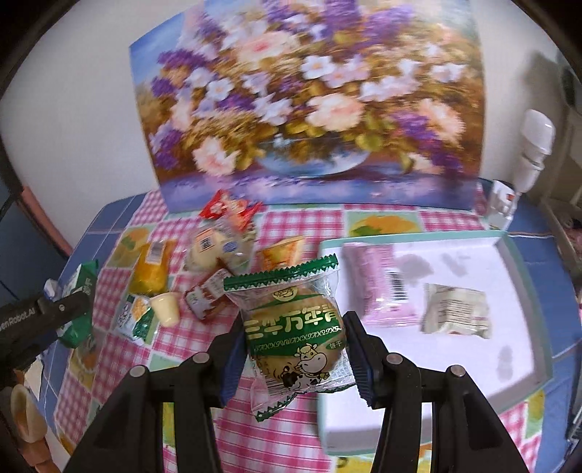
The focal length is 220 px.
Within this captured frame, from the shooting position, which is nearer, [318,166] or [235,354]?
[235,354]

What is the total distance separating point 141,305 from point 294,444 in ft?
0.857

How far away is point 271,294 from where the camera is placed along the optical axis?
0.107 m

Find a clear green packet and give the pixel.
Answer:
[295, 333]

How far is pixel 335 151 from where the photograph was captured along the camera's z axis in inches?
11.53

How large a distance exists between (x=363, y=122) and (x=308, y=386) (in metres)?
0.309

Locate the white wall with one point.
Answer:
[84, 98]

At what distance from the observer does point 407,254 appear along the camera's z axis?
264 millimetres

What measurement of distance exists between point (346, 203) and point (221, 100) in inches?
10.17

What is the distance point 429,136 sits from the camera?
9.62 inches

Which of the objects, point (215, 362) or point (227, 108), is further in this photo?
point (227, 108)

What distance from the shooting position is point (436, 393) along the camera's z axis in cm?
5.8

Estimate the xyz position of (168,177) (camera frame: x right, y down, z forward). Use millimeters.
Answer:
(-243, -152, 363)

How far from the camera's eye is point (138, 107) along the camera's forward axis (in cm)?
27.3

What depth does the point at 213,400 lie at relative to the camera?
60 millimetres

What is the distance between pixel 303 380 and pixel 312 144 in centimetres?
29.6

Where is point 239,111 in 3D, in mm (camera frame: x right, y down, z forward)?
(-82, -214, 275)

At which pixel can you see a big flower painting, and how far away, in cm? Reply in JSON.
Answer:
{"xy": [309, 106], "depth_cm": 25.7}

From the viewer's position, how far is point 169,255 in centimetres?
33.2

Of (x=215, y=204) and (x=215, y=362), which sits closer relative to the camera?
(x=215, y=362)

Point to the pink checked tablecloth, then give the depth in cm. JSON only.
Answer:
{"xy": [291, 437], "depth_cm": 16.5}

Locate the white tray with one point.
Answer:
(524, 291)
